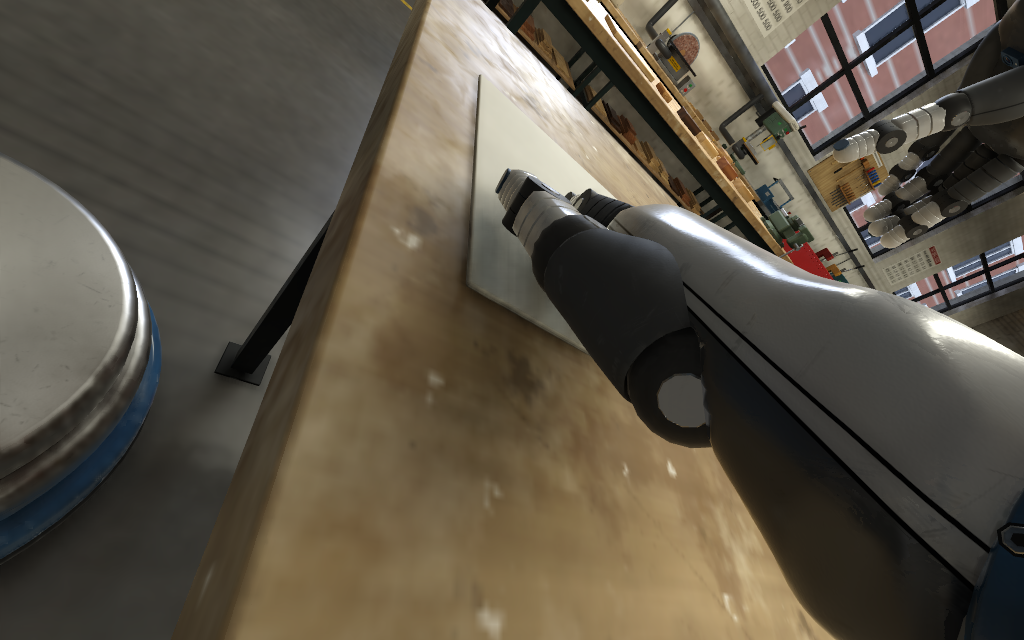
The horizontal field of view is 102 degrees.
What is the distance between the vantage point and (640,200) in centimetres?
53.1

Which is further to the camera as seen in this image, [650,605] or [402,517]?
[650,605]

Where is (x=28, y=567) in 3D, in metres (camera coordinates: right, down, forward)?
(-0.695, 0.356, 0.602)

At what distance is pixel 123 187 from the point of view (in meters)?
0.945

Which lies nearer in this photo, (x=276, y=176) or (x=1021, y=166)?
(x=1021, y=166)

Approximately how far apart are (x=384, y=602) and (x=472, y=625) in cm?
2.9

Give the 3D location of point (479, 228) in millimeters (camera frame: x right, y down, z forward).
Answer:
(-17, -48, 222)

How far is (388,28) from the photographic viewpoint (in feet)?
7.520

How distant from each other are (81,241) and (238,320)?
0.409 m

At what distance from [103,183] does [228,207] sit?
23.6 centimetres

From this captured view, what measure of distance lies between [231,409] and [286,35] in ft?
5.029

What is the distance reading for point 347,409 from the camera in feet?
0.413

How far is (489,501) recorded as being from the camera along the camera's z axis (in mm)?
145

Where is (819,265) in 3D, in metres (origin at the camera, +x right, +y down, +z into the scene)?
(2.377, -0.421, 3.235)

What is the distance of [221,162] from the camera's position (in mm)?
1152

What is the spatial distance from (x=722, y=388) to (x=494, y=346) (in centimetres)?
11.5

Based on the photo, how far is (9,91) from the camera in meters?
0.883

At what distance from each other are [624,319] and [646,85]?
7.098 feet

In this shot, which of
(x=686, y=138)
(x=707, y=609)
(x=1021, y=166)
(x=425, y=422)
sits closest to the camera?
(x=425, y=422)

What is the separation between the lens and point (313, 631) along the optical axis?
94mm

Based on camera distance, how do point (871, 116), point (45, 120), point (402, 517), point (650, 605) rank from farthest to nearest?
1. point (871, 116)
2. point (45, 120)
3. point (650, 605)
4. point (402, 517)

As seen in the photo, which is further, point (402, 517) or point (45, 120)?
point (45, 120)

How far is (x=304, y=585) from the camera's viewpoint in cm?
9.8
